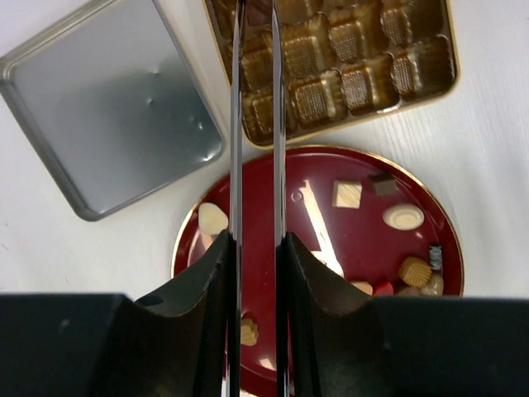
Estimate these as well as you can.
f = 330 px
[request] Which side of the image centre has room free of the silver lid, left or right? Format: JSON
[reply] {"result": "right"}
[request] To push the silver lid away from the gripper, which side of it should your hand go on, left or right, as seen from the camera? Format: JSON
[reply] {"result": "right"}
